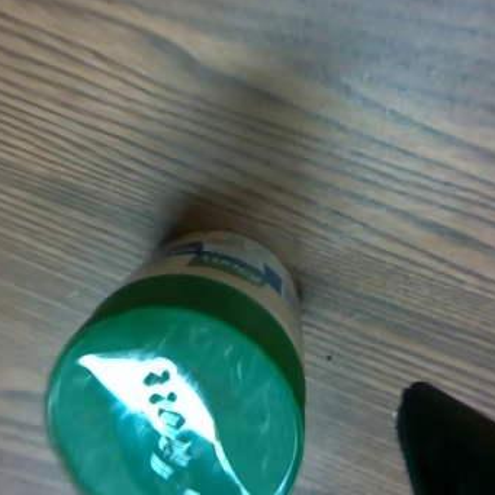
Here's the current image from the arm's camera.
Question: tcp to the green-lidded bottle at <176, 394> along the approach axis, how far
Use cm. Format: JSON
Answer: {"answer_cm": 1.3}

